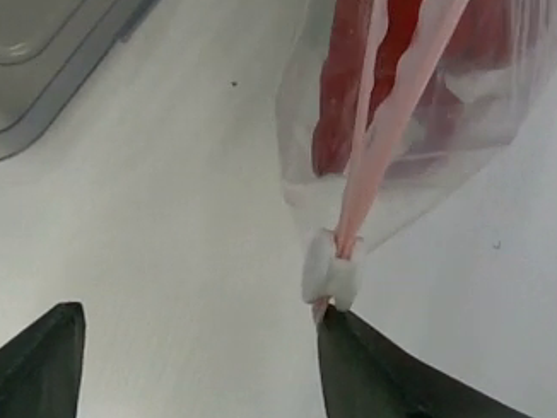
How much distance separates the camera from the spot at (170,304)?
A) 24.9 centimeters
B) 54.6 centimeters
C) 16.8 centimeters
D) 36.8 centimeters
D
Does the gap between the lens and the spot at (238,4) exceed 20 centimeters?
A) No
B) Yes
B
For this image, determine the depth of the spot at (118,23).
A) 14.6 centimeters
B) 29.1 centimeters
B
Given 70 centimeters, is the spot at (224,145) nearer the camera than that?
A) Yes
B) No
A
The spot at (265,326) — depth?
A) 37.5 centimeters
B) 60.6 centimeters
C) 97.7 centimeters
A
i need the depth for the spot at (87,306)
A) 18.8 centimeters
B) 36.1 centimeters
B
What is the distance between the camera and the spot at (19,53)?
A) 68.4 centimeters
B) 37.4 centimeters
C) 125.2 centimeters
B
What is the distance between the spot at (224,145) and the spot at (170,304), measured point to point?
A) 5.6 centimeters
B) 16.5 centimeters
C) 28.5 centimeters
D) 9.6 centimeters
D
